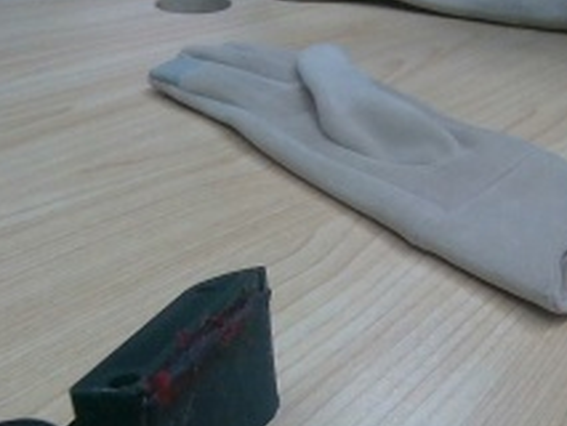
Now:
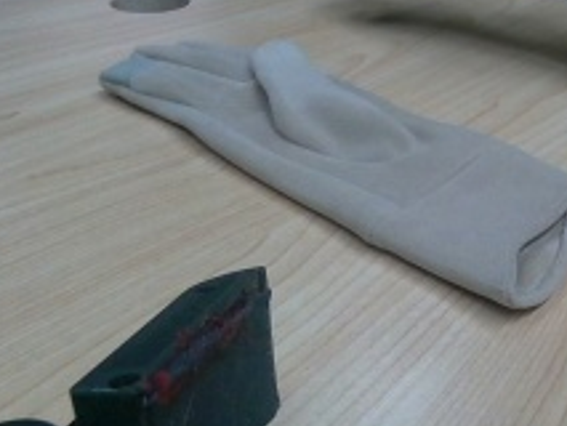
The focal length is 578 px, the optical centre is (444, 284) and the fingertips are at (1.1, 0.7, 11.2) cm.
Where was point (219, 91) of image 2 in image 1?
[265, 92]
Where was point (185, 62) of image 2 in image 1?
[230, 63]
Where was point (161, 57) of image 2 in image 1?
[207, 57]
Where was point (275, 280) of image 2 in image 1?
[322, 278]
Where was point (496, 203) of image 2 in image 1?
[538, 209]
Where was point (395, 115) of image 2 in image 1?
[438, 120]
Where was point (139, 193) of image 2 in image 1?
[188, 189]
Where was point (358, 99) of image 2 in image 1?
[402, 104]
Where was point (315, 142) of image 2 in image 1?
[360, 144]
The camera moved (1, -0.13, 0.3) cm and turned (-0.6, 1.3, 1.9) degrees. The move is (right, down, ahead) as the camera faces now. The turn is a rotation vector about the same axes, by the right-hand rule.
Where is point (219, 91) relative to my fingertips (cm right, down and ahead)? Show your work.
In image 1: (265, 92)
Lens distortion: small
With the camera's turn undone = (265, 92) rotated by (0.6, -1.3, -1.9) degrees = (243, 90)
Shift in x = 243 − 219 = 24 px
Pixels from centre = 243 − 444 = -201 px
Depth = (focal length × move right − pixels from centre × move ahead) ÷ shift = (578 × 1 − (-201) × 0.3) ÷ 24 = (578 − (-60.3)) ÷ 24 = 638.3 ÷ 24 = 26.6 cm
Right of the camera = (x − centre x) × depth ÷ focal length = (219 − 444) × 26.6 ÷ 578 = -10.4 cm
Down from the camera = (y − centre y) × depth ÷ focal length = (91 − 284) × 26.6 ÷ 578 = -8.9 cm
Offset = (right, down, depth) − fingertips = (-10.4, -8.9, 26.6) − (1.1, 0.7, 11.2) = (-11.5, -9.6, 15.4) cm
If I closed now, would that point be between the fingertips? no
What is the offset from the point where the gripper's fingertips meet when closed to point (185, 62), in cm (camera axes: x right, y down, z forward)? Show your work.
In image 1: (230, 63)
Lens distortion: small
With the camera's turn undone = (230, 63) rotated by (0.6, -1.3, -1.9) degrees = (207, 62)
Shift in x = 207 − 185 = 22 px
Pixels from centre = 207 − 444 = -237 px
Depth = (focal length × move right − pixels from centre × move ahead) ÷ shift = (578 × 1 − (-237) × 0.3) ÷ 22 = (578 − (-71.1)) ÷ 22 = 649.1 ÷ 22 = 29.5 cm
Right of the camera ≈ -13.4 cm
Down from the camera ≈ -11.4 cm
Offset = (right, down, depth) − fingertips = (-13.4, -11.4, 29.5) − (1.1, 0.7, 11.2) = (-14.5, -12.1, 18.3) cm
If I closed now, would that point be between the fingertips? no
